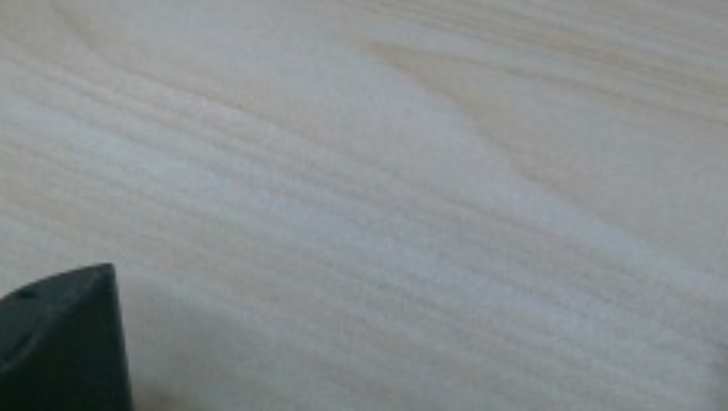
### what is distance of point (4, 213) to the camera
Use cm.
11.6 centimeters

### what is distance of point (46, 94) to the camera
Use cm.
12.8 centimeters

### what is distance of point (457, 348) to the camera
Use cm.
10.0 centimeters

